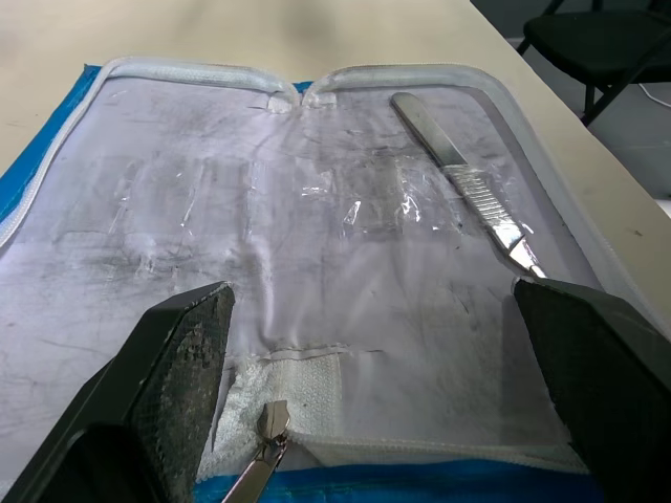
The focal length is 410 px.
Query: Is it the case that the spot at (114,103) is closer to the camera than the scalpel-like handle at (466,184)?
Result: no
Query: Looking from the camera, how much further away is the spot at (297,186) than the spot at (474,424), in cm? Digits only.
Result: 5.2
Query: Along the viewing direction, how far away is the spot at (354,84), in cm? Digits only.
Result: 18.1
